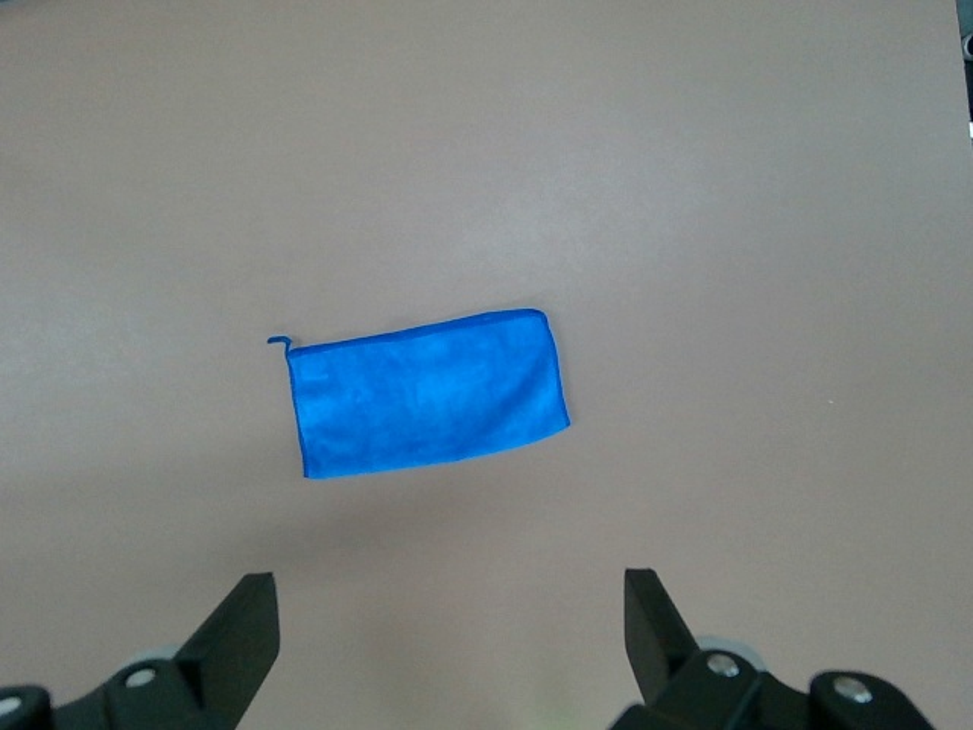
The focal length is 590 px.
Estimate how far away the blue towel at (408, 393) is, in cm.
63.7
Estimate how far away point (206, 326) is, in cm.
62.5
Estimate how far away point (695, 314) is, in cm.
63.4
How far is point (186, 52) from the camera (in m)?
0.60
